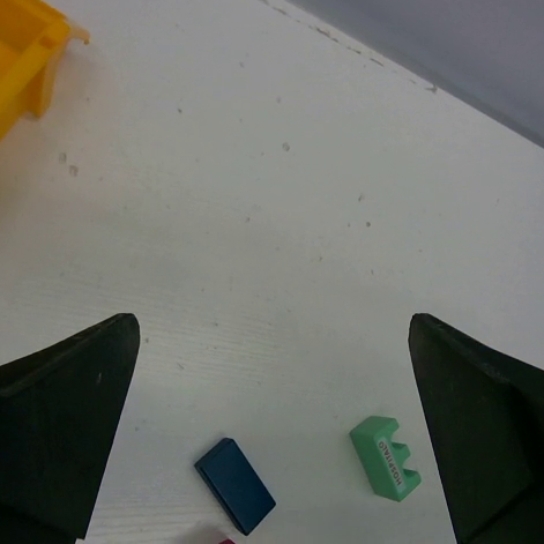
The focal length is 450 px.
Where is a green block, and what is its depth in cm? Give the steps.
Position in the image: (382, 457)
Opposite edges: (364, 468), (408, 449)
Span in the image = sqrt((408 - 364)**2 + (468 - 449)**2) = 48 px
Physical span ~ 4.0 cm
Distance from the camera = focal length * physical span / span in the image = 450 * 4.0 / 48 = 37.5 cm
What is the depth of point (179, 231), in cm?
34.4
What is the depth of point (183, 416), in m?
0.32
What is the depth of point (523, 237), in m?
0.57
